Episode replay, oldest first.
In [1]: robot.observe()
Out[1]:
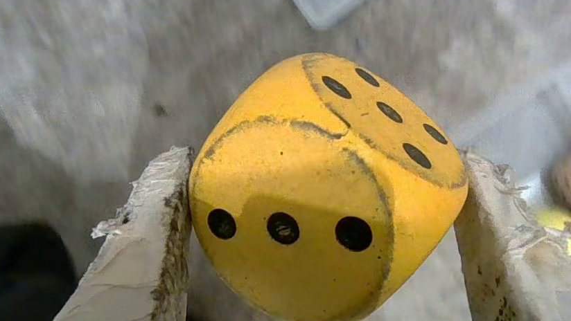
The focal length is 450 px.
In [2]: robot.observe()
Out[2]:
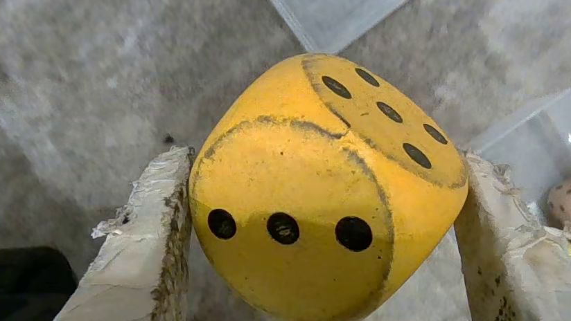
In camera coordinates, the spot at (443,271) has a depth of 19.9 inches.
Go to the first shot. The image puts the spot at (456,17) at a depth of 17.7 inches.
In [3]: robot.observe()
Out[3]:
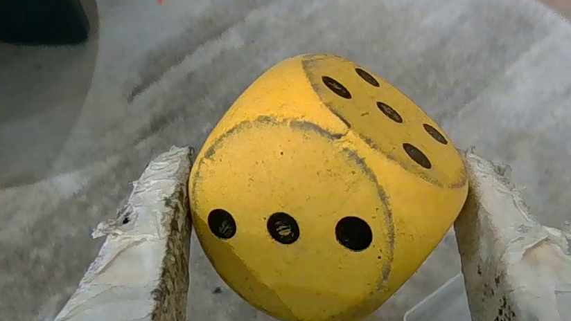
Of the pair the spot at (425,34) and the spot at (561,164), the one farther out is the spot at (425,34).
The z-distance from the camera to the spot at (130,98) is 33.4 inches.
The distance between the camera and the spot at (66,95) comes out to 34.2 inches.
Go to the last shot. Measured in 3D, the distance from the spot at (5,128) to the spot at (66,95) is 5.0 inches.
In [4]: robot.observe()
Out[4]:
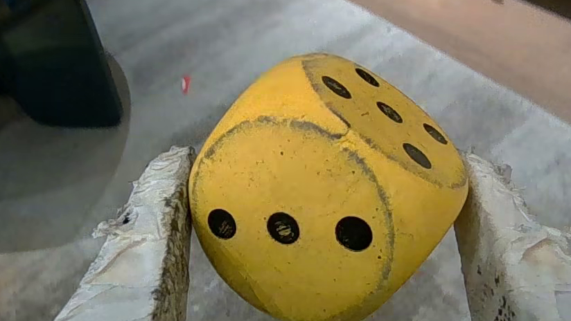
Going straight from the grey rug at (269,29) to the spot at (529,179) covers 29.2 inches.
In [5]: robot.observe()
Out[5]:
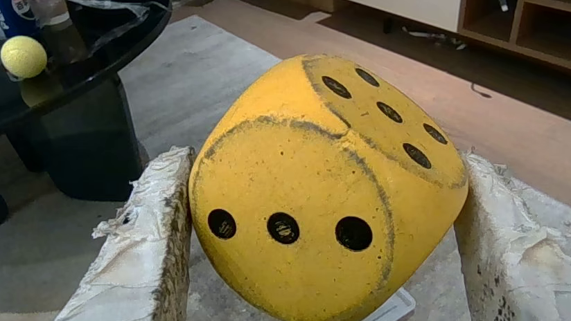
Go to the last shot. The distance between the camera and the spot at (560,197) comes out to 38.5 inches.
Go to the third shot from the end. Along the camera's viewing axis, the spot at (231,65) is 33.9 inches out.
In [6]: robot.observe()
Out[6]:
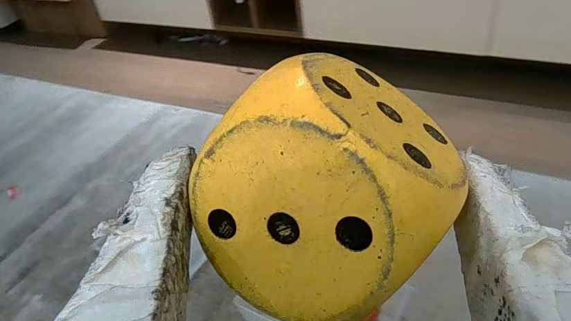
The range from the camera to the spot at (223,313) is 32.7 inches.
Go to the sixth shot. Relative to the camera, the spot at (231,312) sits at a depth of 32.7 inches.
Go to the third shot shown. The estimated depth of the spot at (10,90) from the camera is 35.1 inches.
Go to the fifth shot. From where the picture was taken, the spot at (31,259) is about 39.2 inches away.
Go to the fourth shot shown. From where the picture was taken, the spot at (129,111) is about 42.1 inches away.
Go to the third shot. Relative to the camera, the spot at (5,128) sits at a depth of 33.4 inches.
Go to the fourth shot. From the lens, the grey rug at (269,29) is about 48.0 inches away.
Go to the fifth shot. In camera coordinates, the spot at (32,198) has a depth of 46.1 inches.
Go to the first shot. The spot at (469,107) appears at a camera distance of 18.4 inches.
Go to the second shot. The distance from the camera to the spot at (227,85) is 19.4 inches.
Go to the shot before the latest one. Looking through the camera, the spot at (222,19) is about 80.7 inches away.
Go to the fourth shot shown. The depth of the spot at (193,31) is 49.3 inches.
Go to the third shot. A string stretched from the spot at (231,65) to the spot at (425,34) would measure 14.6 inches.
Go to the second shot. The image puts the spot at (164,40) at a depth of 19.4 inches.
